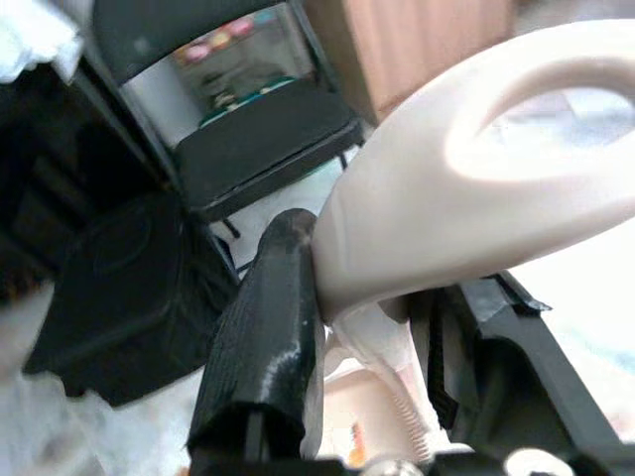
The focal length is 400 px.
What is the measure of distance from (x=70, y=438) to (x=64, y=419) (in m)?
0.067

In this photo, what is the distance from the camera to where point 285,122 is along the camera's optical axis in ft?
2.725

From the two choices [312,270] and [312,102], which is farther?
[312,102]

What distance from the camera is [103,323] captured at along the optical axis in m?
0.852

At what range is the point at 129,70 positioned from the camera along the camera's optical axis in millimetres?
822

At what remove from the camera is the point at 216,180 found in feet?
2.530

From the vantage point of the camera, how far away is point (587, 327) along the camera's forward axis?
753 mm

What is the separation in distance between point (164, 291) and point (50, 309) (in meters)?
0.322

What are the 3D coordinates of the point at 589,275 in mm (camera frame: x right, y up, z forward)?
(556, -88, 818)

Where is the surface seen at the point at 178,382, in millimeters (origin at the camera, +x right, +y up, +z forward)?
(-334, -361, 963)

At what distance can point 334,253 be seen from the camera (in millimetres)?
67

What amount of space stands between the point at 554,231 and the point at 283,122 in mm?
801

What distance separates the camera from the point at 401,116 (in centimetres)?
7.0

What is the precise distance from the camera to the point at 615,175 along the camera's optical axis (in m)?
0.070

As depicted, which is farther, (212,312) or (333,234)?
(212,312)

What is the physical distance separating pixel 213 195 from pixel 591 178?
71.0 cm

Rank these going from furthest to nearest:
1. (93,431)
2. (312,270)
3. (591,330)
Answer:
(93,431) → (591,330) → (312,270)

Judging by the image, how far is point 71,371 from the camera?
84.7cm

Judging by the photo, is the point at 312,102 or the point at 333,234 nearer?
the point at 333,234

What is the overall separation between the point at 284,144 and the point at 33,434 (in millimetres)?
962

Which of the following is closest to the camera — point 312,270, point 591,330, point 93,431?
point 312,270

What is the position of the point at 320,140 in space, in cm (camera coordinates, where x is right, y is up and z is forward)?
(0.7, 17.0, 74.4)

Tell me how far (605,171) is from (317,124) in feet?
2.429
